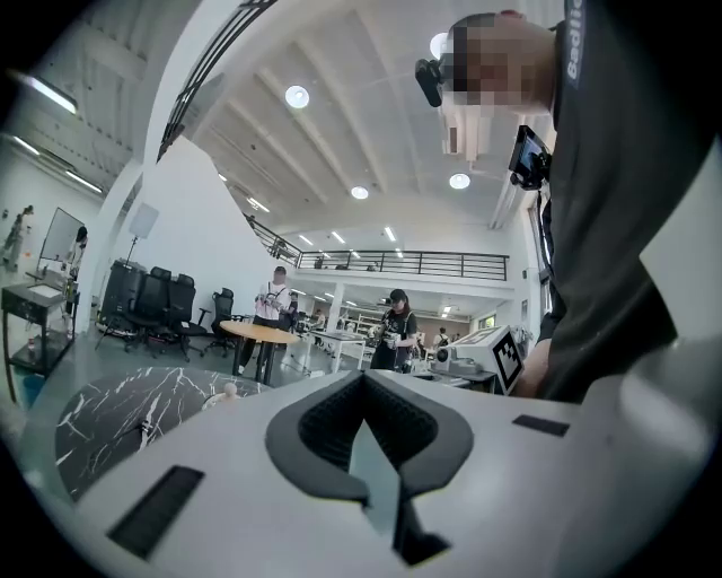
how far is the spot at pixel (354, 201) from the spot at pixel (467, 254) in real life 4.56 m
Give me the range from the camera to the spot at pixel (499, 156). 2.83 m
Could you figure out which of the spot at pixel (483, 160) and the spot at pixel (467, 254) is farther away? the spot at pixel (467, 254)
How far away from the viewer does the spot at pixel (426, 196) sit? 5.37 m
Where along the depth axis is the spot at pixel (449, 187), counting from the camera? 4.65 m
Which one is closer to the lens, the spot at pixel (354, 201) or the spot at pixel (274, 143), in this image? the spot at pixel (274, 143)
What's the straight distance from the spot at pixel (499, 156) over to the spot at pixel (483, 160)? 0.42 m
